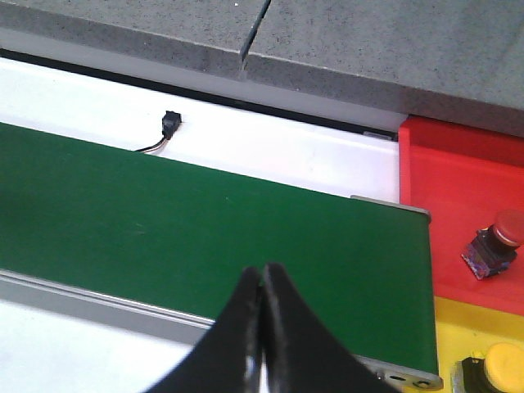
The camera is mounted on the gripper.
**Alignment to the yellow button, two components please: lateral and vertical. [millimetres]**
179 millimetres to the right and 156 millimetres down, roughly.

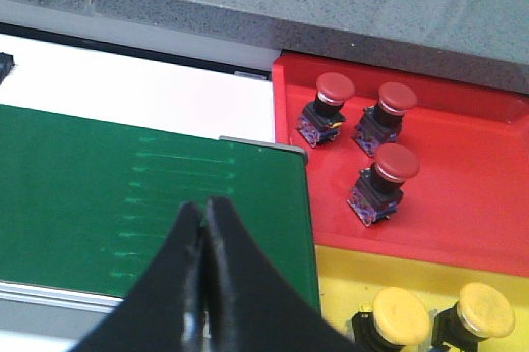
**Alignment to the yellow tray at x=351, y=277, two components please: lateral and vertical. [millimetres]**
122 millimetres to the right and 215 millimetres down, roughly.

